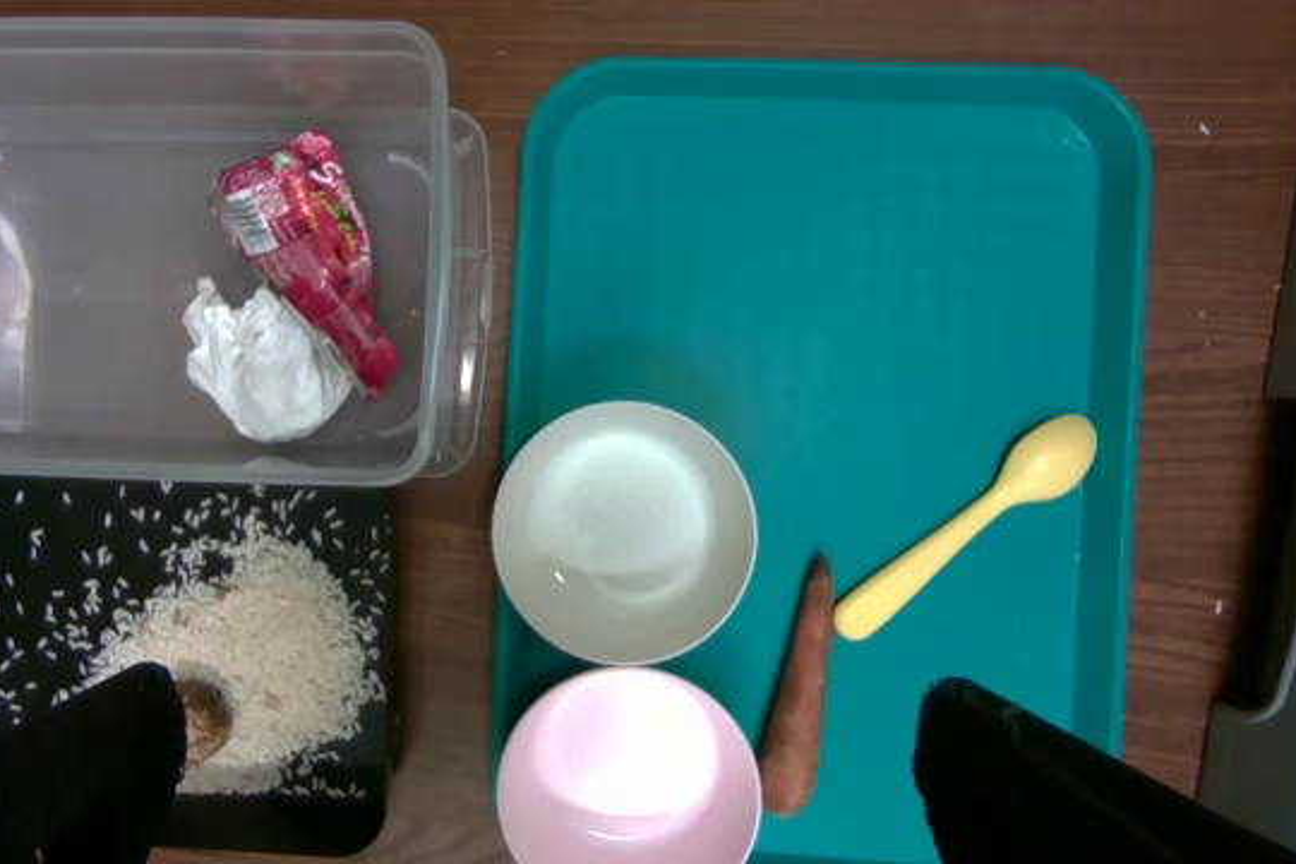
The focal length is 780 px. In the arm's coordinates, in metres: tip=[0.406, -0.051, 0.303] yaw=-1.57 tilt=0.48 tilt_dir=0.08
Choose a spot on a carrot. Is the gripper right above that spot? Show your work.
Carrot: pixel (793, 745)
Going straight down, the gripper lands at: (575, 515)
Gap right in the image ≈ 0.106 m
Gap up in the image ≈ -0.108 m
Image right, in the arm's axes = (cos(yaw), sin(yaw)) = (cos(-1.57), sin(-1.57)) = (0.001, -1.000)
Image up, in the arm's axes = (-sin(yaw), cos(yaw)) = (1.000, 0.001)
Move = gap right * image right + gap up * image up = 0.106 * (0.001, -1.000) + (-0.108) * (1.000, 0.001) = (-0.108, -0.106) m
Target = tip + move = (0.406, -0.051) + (-0.108, -0.106) = (0.298, -0.157) m
Length of the move = sqrt((-0.108)^2 + (-0.106)^2) = 0.151 m
Lined up (within 0.02 m)? 0.151 >= 0.02, so no
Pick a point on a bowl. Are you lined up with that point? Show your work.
Bowl: pixel (627, 517)
Going straight down, the gripper lands at: (575, 515)
Gap right in the image ≈ 0.026 m
Gap up in the image ≈ -0.001 m
Image right, in the arm's axes = (cos(yaw), sin(yaw)) = (cos(-1.57), sin(-1.57)) = (0.001, -1.000)
Image up, in the arm's axes = (-sin(yaw), cos(yaw)) = (1.000, 0.001)
Move = gap right * image right + gap up * image up = 0.026 * (0.001, -1.000) + (-0.001) * (1.000, 0.001) = (-0.001, -0.026) m
Target = tip + move = (0.406, -0.051) + (-0.001, -0.026) = (0.405, -0.077) m
Length of the move = sqrt((-0.001)^2 + (-0.026)^2) = 0.026 m
Lined up (within 0.02 m)? 0.026 >= 0.02, so no
